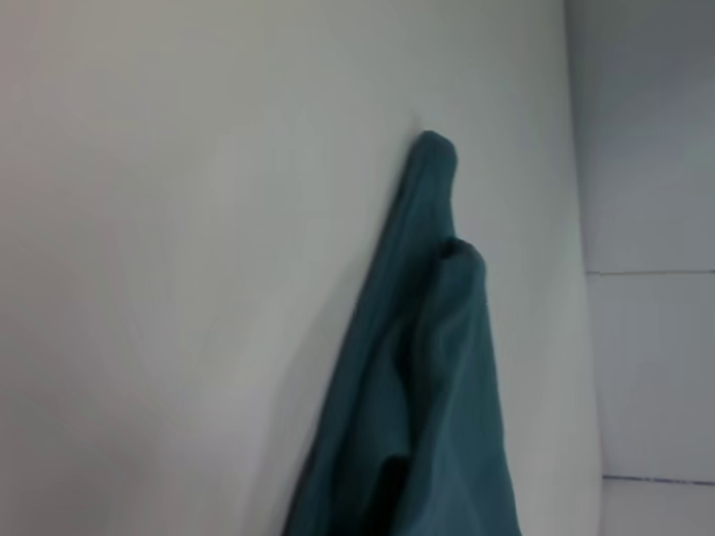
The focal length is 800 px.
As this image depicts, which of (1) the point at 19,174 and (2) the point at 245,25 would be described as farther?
(2) the point at 245,25

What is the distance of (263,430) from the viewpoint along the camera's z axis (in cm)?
20.6

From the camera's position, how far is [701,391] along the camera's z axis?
3.697 ft

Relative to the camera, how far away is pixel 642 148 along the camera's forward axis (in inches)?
37.72

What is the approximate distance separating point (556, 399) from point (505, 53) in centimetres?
35.9

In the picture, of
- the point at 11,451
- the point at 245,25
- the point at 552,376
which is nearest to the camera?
the point at 11,451

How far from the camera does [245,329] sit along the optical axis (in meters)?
0.200

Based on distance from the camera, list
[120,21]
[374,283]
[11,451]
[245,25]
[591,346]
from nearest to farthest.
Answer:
[11,451] < [120,21] < [245,25] < [374,283] < [591,346]

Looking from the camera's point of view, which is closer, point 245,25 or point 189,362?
point 189,362

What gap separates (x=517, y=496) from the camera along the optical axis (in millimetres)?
556

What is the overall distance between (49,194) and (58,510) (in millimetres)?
54

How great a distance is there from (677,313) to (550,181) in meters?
0.405

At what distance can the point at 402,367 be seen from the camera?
280 mm

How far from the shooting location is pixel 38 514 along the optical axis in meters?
0.131

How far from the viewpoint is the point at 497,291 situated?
0.515m

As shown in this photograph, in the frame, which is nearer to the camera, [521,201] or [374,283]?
[374,283]

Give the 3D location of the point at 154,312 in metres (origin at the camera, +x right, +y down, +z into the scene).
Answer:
(-0.042, 0.009, 0.164)

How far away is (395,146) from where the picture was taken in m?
0.323

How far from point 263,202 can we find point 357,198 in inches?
2.85

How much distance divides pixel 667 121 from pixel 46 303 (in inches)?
35.89

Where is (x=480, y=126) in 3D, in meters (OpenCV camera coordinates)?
(0.073, -0.084, 0.479)

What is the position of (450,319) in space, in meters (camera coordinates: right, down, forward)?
(0.035, 0.019, 0.299)

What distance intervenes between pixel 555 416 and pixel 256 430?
60.7 centimetres
